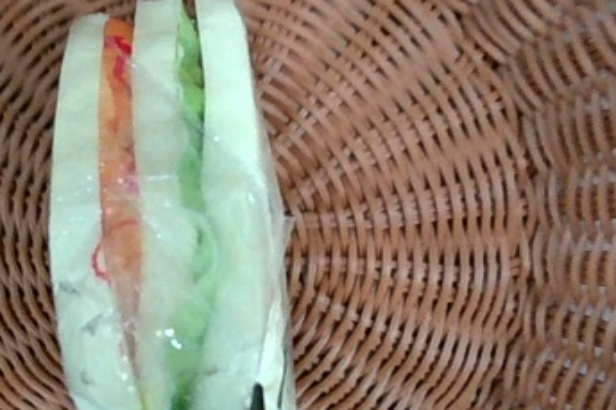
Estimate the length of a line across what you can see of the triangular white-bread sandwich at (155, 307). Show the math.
Real span ~ 4.7 cm
Edges: (58, 317), (284, 296)
Span in pixels = sqrt((284 - 58)**2 + (317 - 296)**2) = 227 px
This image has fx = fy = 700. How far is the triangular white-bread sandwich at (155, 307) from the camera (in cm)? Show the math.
Depth = focal length * real span / span in pixels = 700 * 4.7 / 227 = 14.5 cm
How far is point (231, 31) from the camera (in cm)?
17.4
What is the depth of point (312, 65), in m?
0.212
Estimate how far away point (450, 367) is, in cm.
22.2
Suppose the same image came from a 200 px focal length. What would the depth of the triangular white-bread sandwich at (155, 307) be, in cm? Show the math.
Depth = focal length * real span / span in pixels = 200 * 4.7 / 227 = 4.1 cm
